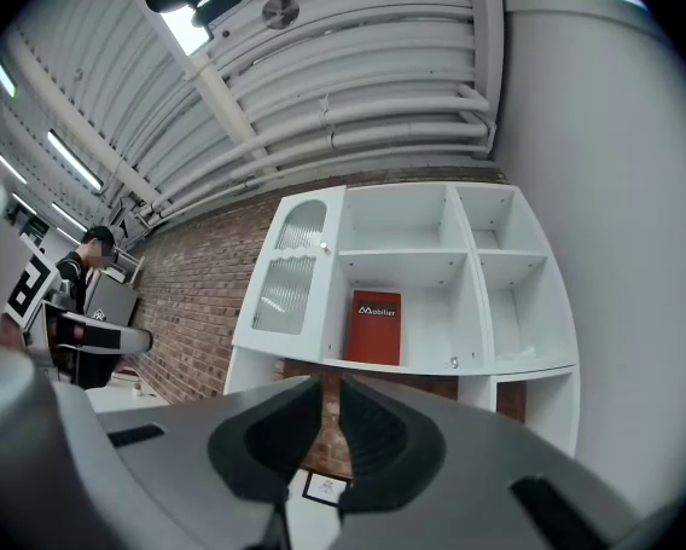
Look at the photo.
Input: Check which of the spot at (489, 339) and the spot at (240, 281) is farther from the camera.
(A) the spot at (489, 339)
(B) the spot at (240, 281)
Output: (B) the spot at (240, 281)
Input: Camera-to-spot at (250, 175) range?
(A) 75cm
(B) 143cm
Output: (B) 143cm
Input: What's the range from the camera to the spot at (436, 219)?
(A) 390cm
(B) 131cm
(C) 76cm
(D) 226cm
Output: (C) 76cm
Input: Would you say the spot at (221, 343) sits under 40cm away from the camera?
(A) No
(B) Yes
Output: (A) No
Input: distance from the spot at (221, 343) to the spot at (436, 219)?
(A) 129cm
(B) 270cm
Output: (A) 129cm
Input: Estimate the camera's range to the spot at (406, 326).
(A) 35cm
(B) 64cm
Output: (B) 64cm
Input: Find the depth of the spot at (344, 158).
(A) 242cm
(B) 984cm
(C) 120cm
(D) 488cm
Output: (C) 120cm
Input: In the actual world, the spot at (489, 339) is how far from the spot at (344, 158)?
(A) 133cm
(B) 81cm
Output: (A) 133cm
